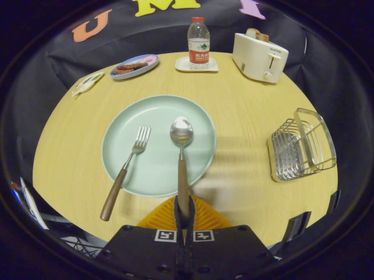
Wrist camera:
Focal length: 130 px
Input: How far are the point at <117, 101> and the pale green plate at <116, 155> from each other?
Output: 7.1 inches or so.
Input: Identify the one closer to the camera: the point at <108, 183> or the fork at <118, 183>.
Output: The fork at <118, 183>, by the look of it.
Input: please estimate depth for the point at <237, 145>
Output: Approximately 8.1 inches.
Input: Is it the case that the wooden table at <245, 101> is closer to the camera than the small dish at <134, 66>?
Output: Yep
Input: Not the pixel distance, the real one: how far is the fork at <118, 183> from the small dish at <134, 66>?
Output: That's roughly 16.8 inches.
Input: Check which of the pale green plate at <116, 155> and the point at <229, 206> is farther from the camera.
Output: That would be the pale green plate at <116, 155>.
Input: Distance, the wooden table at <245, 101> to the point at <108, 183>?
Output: Looks like 13.8 inches.
